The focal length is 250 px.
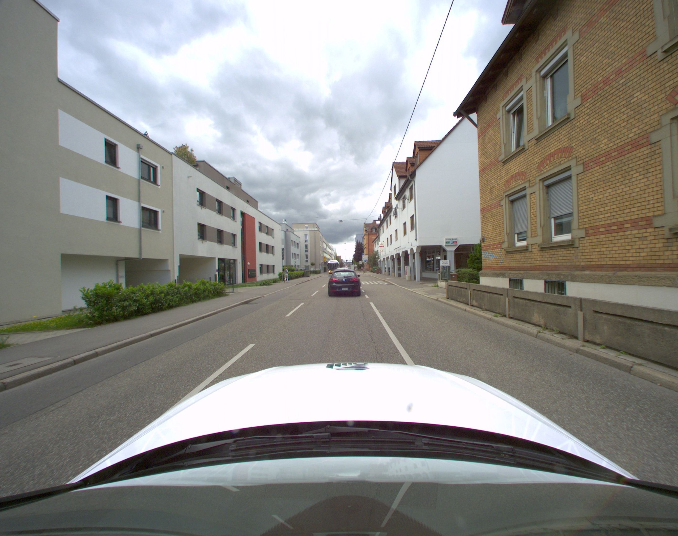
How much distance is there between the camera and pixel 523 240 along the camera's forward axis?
9.00 metres

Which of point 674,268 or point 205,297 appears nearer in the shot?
point 674,268

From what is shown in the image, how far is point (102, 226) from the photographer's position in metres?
12.5

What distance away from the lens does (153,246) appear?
51.7ft

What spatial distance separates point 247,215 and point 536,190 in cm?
2917

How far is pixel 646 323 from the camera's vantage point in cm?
368

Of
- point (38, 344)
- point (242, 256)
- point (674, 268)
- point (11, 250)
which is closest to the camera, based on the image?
point (674, 268)

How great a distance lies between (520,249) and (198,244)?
2127 centimetres

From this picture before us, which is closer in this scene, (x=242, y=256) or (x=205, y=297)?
(x=205, y=297)

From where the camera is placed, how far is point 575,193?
6.63 m

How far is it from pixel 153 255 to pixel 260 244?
20245mm

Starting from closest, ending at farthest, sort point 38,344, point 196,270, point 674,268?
point 674,268
point 38,344
point 196,270

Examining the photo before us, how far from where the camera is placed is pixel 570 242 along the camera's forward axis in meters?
6.73

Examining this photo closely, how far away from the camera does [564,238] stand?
24.0 ft

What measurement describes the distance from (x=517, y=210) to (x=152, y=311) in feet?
45.7

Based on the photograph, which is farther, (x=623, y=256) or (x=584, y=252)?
(x=584, y=252)

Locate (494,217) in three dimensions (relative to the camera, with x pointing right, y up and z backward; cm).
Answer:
(612, 197, -1031)

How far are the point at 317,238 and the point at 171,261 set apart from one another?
5340 centimetres

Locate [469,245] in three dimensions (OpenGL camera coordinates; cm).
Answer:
(1165, 191, -2353)

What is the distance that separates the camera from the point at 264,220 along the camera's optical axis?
37176 mm

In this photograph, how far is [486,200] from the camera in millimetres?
10784

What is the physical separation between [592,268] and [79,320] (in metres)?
13.7

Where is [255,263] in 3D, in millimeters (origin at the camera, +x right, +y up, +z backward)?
(-11512, 314, -33054)
